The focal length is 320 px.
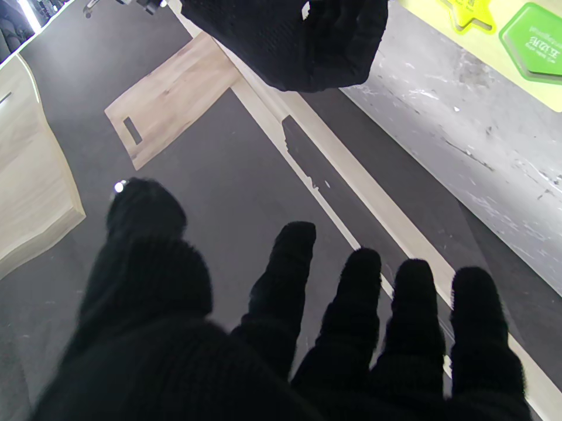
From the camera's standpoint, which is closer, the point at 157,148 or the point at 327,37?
the point at 327,37

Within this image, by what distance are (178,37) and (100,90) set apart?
0.217 metres

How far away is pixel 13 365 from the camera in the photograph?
61.9 cm

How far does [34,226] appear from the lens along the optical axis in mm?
660

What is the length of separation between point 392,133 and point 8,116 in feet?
2.838

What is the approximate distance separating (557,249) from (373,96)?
28.8 centimetres

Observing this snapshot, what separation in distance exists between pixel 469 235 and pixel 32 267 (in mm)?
807

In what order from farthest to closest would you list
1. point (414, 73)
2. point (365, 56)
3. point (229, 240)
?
point (229, 240)
point (414, 73)
point (365, 56)

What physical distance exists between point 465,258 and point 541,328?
12.2 centimetres

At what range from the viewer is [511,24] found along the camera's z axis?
16.5 cm

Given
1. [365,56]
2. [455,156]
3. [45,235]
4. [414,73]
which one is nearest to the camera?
[365,56]

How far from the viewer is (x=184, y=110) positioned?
27.52 inches

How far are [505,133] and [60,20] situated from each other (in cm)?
107.3

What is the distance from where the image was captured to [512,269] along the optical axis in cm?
41.7

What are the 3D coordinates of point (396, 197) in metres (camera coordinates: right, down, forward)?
(0.185, -0.022, 0.501)

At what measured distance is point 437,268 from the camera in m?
0.458

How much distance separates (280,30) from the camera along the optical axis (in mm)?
207

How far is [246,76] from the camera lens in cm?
66.3

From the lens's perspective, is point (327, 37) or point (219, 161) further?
point (219, 161)

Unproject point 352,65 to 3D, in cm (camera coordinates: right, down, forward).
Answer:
(5.2, -10.4, 22.5)

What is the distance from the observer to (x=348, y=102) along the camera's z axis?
56.6 cm

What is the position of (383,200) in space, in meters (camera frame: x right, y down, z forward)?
(0.166, -0.017, 0.509)

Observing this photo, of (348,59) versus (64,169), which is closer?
(348,59)
